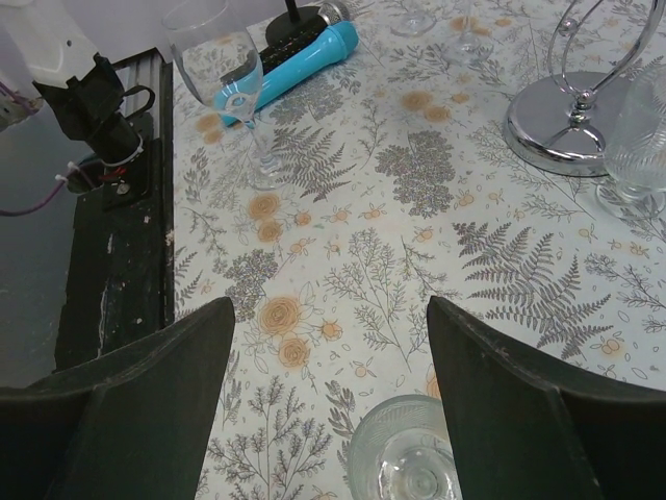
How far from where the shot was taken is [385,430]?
0.23 metres

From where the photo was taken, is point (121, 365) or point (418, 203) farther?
point (418, 203)

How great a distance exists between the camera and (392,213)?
428mm

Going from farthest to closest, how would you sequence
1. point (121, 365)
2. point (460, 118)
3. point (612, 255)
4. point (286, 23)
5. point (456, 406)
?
point (286, 23), point (460, 118), point (612, 255), point (456, 406), point (121, 365)

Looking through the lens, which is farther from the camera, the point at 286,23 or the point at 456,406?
the point at 286,23

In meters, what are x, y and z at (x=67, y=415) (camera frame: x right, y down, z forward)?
(-0.038, 0.023, 0.058)

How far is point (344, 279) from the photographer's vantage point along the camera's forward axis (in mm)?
396

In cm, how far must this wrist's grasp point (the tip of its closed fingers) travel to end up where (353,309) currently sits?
23.0

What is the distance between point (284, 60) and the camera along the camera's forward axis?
1.942ft

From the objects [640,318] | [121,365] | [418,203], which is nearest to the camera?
[121,365]

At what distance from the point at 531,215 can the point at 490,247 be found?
0.05 meters

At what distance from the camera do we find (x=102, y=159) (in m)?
0.58

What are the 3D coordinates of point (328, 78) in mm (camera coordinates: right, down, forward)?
(-7, -256, 595)

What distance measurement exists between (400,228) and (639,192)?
8.61 inches

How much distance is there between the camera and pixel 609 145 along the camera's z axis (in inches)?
13.35

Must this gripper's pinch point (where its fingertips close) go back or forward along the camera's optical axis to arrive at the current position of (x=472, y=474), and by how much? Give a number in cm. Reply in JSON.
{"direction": "back", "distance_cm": 4.6}

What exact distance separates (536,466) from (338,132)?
49.0cm

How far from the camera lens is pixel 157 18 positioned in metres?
0.74

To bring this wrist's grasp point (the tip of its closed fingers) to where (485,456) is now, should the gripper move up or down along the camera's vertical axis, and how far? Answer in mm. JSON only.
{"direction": "down", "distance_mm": 28}

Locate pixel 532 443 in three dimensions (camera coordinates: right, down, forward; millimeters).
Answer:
(36, 34, 73)

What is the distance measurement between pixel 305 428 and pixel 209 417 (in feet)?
0.73

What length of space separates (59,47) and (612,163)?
575mm

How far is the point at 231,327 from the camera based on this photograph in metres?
0.15

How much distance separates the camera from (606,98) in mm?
419

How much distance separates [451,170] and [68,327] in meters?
0.45

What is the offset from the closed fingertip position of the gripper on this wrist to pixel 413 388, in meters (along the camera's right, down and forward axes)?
(0.065, 0.087, 0.176)
